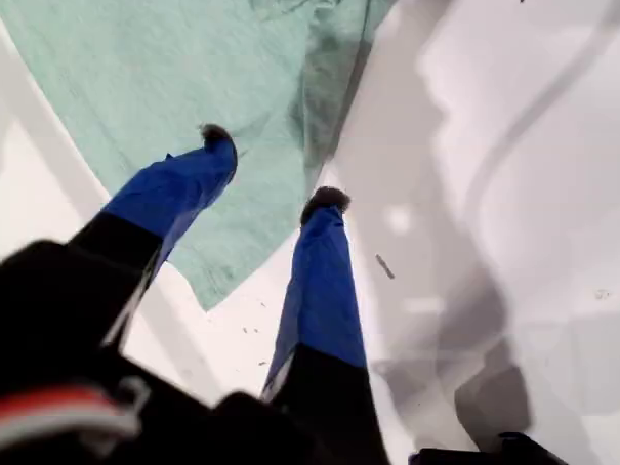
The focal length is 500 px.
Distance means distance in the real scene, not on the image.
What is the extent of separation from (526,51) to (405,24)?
5.2 cm

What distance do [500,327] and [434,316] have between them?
0.109 ft

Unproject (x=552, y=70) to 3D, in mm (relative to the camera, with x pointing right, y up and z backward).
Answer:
(100, 67, -212)

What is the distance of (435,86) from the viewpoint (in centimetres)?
23.1

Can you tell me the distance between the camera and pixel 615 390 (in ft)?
0.82

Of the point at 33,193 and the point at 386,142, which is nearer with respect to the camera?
the point at 386,142

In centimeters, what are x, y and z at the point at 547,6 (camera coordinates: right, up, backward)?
(9.5, 9.0, -20.5)

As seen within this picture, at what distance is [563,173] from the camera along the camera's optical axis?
8.87 inches

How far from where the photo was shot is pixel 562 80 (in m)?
0.21

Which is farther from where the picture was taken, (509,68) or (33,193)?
(33,193)

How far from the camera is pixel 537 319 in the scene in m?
0.25

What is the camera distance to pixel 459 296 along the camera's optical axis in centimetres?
26.4

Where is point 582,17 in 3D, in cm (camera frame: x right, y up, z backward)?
(10.7, 8.5, -20.2)

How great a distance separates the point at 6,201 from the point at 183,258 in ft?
0.52

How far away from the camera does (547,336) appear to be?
0.25m

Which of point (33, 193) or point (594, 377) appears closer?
point (594, 377)

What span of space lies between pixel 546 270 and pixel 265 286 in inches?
6.13

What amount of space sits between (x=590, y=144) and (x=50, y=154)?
32.0cm

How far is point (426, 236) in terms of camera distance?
0.847ft

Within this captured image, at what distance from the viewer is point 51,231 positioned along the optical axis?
0.37 meters

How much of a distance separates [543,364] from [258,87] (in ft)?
0.67
